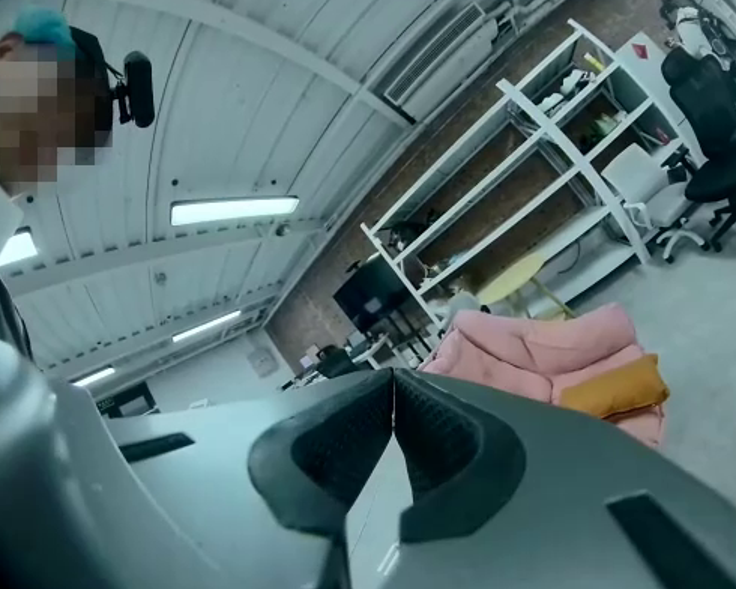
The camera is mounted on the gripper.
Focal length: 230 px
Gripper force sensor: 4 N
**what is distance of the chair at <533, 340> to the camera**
2.7 feet

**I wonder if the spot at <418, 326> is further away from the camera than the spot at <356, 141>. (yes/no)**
yes

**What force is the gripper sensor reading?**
4 N

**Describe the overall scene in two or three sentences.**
The tilted view shows a large indoor workspace with a white ribbed ceiling, long bright lights and a brick wall lined with white shelving. A pink sofa, a yellow table and some office chairs stand on the pale floor. The dark-tipped jaws of a gripper fill the foreground, and a person with a blurred face is at the upper left.

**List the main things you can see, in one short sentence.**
I can see a gripper, a pink sofa with a cushion, white shelves, office chairs, a yellow table, a dark screen, ceiling lights and a person.

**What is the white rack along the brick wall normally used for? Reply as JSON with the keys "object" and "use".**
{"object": "shelving rack", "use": "storing and organising items"}

